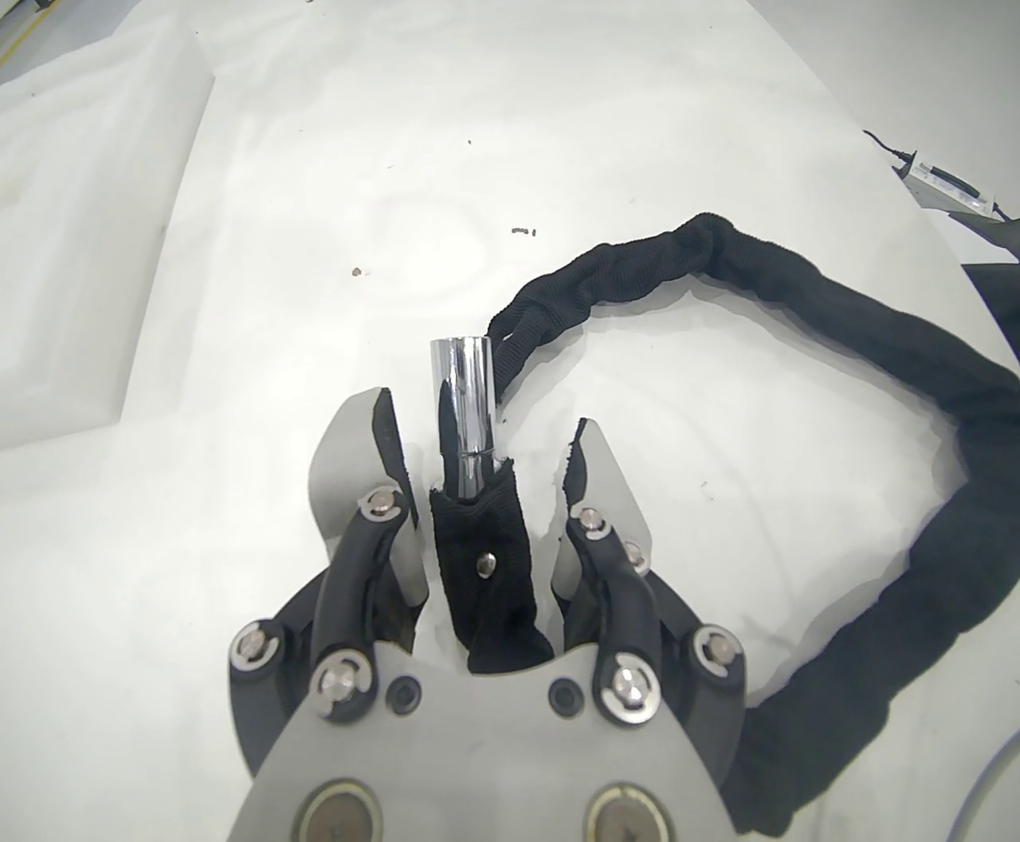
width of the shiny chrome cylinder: 0.6 inches.
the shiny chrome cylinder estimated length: 1.8 inches.
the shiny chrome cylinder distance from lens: 4.4 inches.
